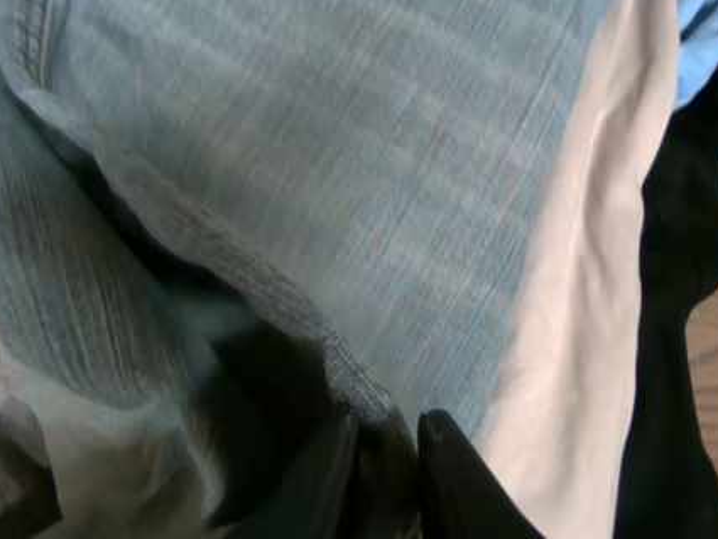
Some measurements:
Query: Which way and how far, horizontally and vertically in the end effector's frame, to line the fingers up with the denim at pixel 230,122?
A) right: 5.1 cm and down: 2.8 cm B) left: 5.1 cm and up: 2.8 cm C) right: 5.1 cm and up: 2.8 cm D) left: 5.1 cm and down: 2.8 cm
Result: B
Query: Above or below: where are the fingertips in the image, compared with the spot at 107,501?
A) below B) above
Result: B
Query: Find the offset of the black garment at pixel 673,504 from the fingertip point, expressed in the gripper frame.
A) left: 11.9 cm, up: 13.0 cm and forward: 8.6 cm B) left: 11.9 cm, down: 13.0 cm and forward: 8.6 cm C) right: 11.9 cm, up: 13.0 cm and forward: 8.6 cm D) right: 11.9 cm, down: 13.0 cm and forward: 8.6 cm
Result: D
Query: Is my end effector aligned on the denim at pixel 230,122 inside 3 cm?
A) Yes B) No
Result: B
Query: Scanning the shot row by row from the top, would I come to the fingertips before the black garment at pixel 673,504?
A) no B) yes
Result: B
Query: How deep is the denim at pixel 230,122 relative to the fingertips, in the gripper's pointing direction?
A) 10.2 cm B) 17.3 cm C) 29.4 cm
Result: A
